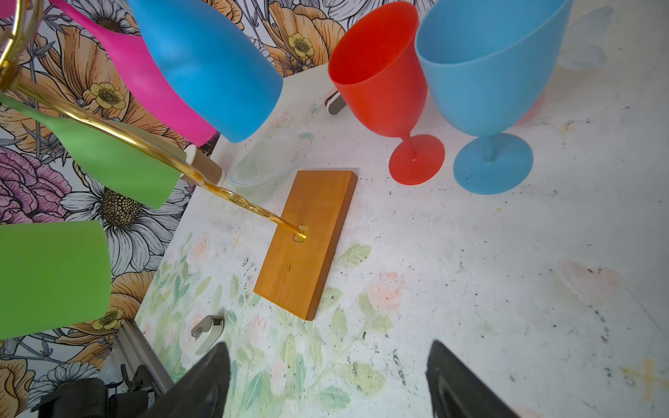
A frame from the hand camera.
1. From the camera's point of view, is the spot at (x=417, y=280) more than 600 millimeters away?
(A) No
(B) Yes
(A) No
2. What's the distance to the spot at (x=544, y=276) from the camera position?
(A) 119 millimeters
(B) 212 millimeters
(B) 212 millimeters
3. Pick the nearer of the spot at (x=547, y=257) and the spot at (x=376, y=206).
(A) the spot at (x=547, y=257)
(B) the spot at (x=376, y=206)
(A) the spot at (x=547, y=257)
4. Can you tell how far the spot at (x=440, y=156) is from the camera?
(A) 90 millimeters
(B) 567 millimeters
(C) 307 millimeters
(D) 166 millimeters
(C) 307 millimeters
5. Find out if the spot at (x=121, y=152) is farther than 200 millimeters from the camera
(A) No
(B) Yes
(B) Yes
6. distance from camera to the spot at (x=200, y=61)?
(A) 177 millimeters
(B) 346 millimeters
(C) 91 millimeters
(D) 46 millimeters
(A) 177 millimeters
7. What is the distance between the spot at (x=544, y=276) and the spot at (x=440, y=156), measured point to point?
(A) 269 millimeters
(B) 165 millimeters
(B) 165 millimeters
